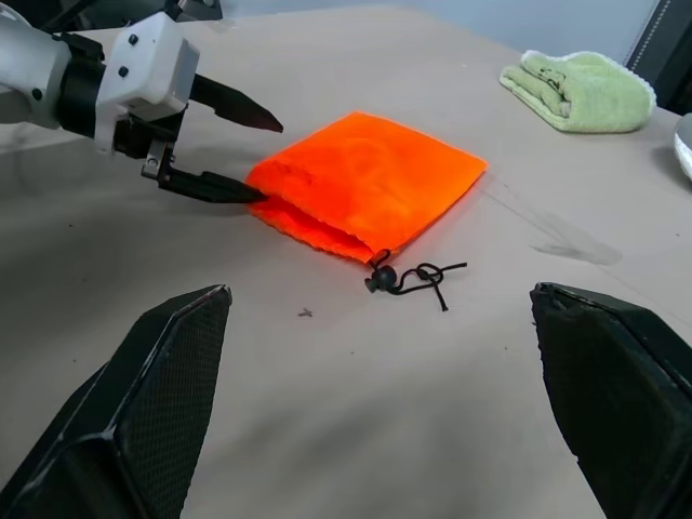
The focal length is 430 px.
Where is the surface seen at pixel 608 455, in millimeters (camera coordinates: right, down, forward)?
(44, 32, 70)

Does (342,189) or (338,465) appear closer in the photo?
(338,465)

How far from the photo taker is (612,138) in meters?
0.48

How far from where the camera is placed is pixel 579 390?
7.9cm

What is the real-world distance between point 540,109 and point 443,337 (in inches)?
14.82

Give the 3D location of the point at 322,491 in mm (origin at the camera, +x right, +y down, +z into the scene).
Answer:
(-7, 99, 182)

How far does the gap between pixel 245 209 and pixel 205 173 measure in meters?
0.04

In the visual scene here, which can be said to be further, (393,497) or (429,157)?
(429,157)

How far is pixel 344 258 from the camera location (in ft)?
0.97

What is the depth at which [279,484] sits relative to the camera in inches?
7.11

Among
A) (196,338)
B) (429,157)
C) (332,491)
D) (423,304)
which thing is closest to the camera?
(196,338)

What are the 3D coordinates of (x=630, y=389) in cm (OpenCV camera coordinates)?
(4.5, 2.0, 6.5)

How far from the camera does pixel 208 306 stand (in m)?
0.09

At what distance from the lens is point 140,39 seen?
0.769 feet

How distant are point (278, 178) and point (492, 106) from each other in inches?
12.99

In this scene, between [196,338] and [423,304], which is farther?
[423,304]

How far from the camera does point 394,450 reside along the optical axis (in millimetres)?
197

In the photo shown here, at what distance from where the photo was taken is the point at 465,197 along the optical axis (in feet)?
1.19

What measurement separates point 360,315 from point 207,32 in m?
0.55

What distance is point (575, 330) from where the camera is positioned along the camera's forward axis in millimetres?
80

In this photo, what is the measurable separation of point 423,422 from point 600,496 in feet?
0.46

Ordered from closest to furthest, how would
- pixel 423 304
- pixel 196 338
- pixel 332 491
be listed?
pixel 196 338, pixel 332 491, pixel 423 304

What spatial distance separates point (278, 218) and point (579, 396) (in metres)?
0.25
